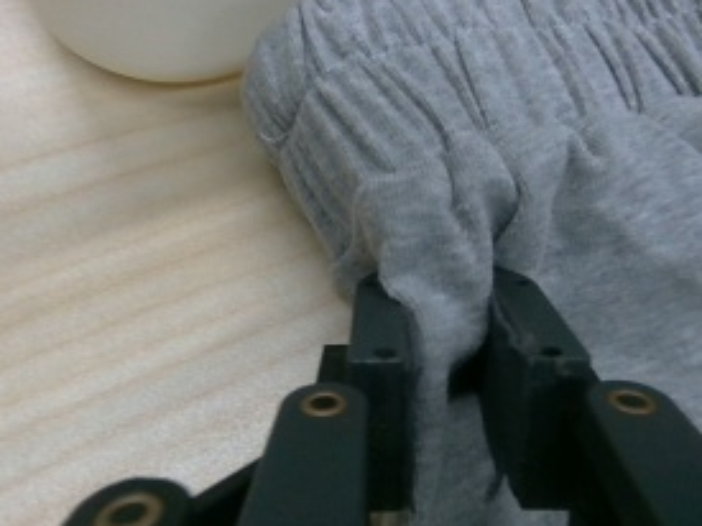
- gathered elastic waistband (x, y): 570,57
